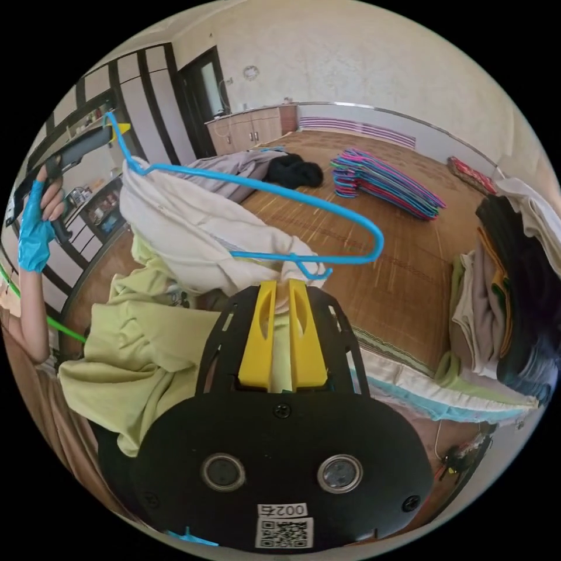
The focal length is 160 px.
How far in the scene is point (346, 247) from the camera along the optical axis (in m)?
0.409

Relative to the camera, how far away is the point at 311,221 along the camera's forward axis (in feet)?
1.578

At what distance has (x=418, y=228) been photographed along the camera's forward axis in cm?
44.9

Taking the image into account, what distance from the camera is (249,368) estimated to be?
6.3cm

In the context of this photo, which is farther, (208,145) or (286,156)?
(208,145)

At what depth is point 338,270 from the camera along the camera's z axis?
36.9 cm

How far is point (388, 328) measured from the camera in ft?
0.945

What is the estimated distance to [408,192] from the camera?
1.335 ft

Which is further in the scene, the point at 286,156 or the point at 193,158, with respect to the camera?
the point at 193,158

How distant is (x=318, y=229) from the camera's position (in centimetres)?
45.6

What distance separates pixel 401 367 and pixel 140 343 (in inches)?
19.18

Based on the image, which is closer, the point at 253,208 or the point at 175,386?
the point at 175,386

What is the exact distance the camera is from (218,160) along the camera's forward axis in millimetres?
854

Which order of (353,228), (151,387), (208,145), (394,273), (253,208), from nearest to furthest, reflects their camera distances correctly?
(151,387), (394,273), (353,228), (253,208), (208,145)

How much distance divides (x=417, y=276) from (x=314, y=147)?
1.350m

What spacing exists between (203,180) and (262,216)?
1.571ft

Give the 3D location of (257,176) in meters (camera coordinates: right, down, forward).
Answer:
(-0.110, -0.467, 0.629)

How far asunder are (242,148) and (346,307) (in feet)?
9.445

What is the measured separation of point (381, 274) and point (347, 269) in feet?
0.290

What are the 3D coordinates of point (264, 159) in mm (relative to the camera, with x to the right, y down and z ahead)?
(-84, -574, 636)

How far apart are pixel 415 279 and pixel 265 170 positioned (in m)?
0.728

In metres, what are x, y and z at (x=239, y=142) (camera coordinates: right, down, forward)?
(-0.667, -2.196, 1.960)

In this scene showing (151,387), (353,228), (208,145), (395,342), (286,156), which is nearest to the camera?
(151,387)
